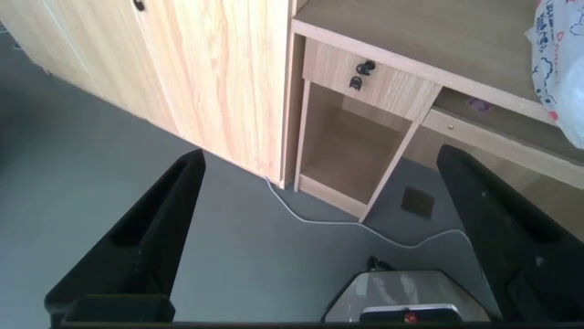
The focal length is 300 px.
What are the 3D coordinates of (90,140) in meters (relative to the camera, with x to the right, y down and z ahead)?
(-0.826, -0.122, 1.223)

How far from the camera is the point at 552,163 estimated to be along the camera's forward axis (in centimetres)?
55.6

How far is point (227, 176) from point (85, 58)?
664 mm

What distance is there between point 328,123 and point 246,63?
430mm

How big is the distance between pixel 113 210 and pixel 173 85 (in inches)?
20.01

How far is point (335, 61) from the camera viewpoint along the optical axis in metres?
0.599

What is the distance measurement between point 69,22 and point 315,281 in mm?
1143

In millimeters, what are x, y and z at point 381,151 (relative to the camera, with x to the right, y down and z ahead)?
(334, -68, 1097)

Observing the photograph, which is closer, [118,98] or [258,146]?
[258,146]

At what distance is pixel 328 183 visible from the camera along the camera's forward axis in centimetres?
101.0

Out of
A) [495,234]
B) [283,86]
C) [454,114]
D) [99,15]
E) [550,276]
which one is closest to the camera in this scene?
[550,276]

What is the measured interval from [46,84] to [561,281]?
183.9cm

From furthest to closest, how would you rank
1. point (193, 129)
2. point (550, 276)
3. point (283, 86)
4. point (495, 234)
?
point (193, 129)
point (283, 86)
point (495, 234)
point (550, 276)

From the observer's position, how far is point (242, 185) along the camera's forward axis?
44.67 inches

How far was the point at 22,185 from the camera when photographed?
3.589ft

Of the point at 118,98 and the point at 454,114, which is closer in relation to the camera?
the point at 454,114

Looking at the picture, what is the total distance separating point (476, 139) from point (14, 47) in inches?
82.52

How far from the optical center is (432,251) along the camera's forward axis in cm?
101.6

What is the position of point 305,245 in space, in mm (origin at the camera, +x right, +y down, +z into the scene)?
(49, 257, 1015)

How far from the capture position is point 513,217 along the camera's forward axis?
0.299ft

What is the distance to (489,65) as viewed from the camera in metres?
0.524

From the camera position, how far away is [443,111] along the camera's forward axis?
1.910 ft

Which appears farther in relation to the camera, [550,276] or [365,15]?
[365,15]
